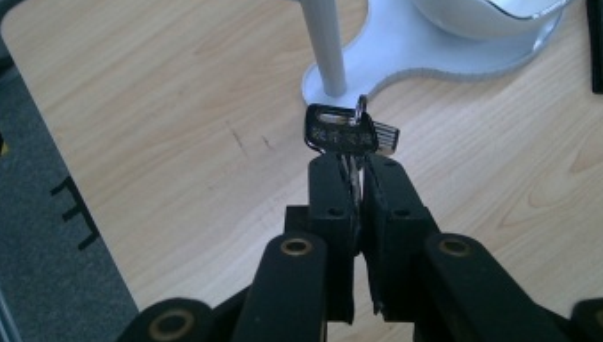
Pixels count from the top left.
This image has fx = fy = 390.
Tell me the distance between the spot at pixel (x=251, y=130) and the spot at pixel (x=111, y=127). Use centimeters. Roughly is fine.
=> It's about 14 centimeters.
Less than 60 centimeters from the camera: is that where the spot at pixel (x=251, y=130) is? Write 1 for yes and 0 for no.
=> 1
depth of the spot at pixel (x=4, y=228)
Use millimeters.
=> Close to 981 millimeters.
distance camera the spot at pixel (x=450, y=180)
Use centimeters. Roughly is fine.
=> Roughly 30 centimeters from the viewpoint.
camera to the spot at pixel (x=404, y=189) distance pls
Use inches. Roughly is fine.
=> The spot at pixel (x=404, y=189) sits about 3 inches away.
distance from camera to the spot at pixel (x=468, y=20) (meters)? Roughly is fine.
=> It's about 0.26 meters away.
